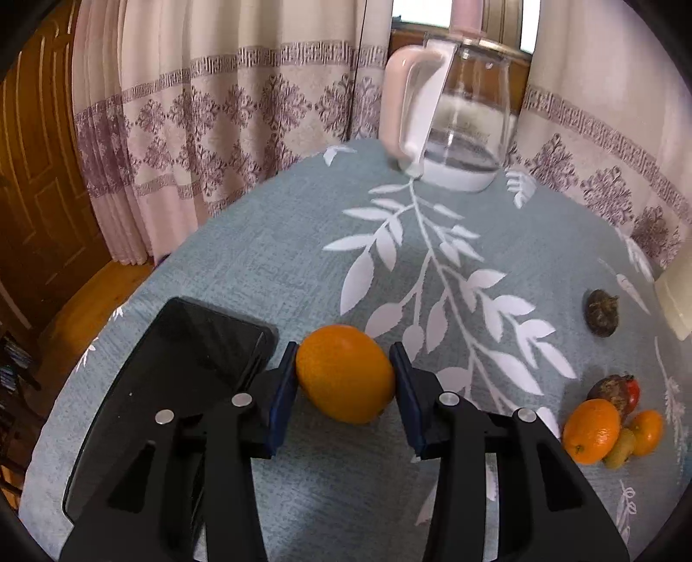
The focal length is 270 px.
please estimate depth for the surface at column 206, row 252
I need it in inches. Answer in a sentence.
From where the picture was taken, the surface at column 206, row 252 is about 7.0in away.
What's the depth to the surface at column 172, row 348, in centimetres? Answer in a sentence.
From where the picture was taken, the surface at column 172, row 348 is about 12.0cm away.
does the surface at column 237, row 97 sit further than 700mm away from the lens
no
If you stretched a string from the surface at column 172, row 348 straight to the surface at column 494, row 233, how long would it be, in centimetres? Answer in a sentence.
The surface at column 172, row 348 and the surface at column 494, row 233 are 27.5cm apart.
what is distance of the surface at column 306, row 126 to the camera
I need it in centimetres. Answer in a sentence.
The z-distance from the camera to the surface at column 306, row 126 is 47.6cm.
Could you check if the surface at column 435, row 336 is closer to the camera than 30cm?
yes
